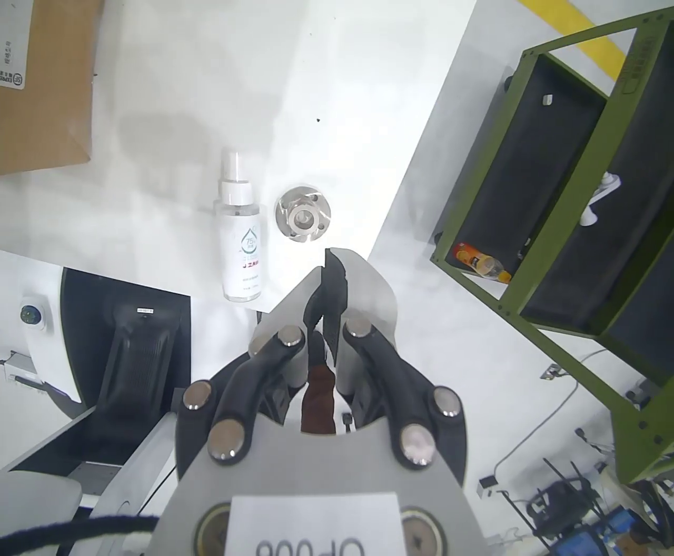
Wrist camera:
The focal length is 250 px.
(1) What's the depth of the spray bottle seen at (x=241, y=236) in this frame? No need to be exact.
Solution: Depth: 9 inches.
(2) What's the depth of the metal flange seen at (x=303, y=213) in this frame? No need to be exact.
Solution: Depth: 10 inches.
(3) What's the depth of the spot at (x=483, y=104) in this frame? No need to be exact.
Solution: Depth: 31 inches.
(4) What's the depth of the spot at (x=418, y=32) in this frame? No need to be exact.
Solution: Depth: 8 inches.
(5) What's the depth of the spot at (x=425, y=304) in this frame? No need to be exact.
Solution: Depth: 43 inches.
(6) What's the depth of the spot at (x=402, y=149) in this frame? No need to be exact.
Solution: Depth: 10 inches.
